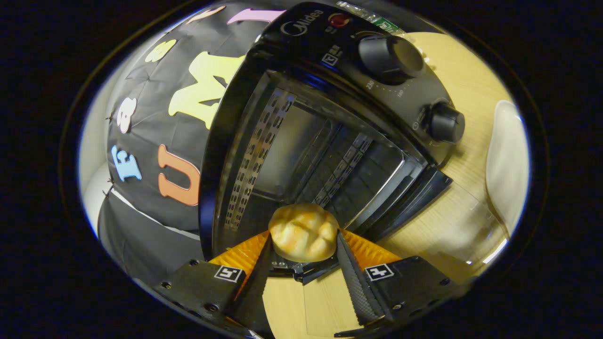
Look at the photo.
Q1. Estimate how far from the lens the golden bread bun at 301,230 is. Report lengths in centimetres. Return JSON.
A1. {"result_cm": 11.9}

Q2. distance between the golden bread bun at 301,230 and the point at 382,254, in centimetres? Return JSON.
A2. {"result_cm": 7.1}

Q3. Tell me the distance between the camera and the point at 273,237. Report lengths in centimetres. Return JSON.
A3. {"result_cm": 12.4}

